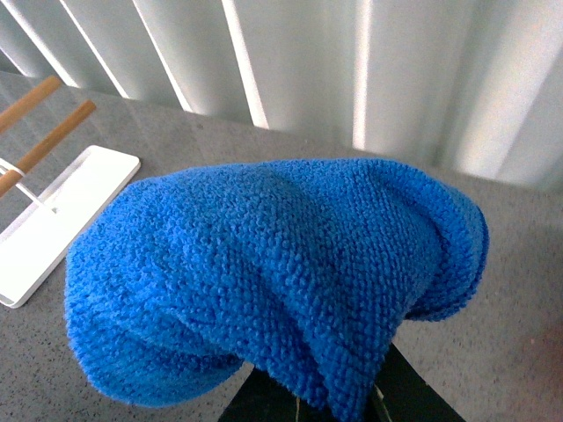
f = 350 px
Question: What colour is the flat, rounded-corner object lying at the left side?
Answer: White.

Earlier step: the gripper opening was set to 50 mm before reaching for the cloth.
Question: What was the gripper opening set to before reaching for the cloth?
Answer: 50 mm.

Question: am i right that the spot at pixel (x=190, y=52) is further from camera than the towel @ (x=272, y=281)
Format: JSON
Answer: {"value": true}

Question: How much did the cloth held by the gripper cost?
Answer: The photo can't show its price.

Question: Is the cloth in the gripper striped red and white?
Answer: No, it's plain blue.

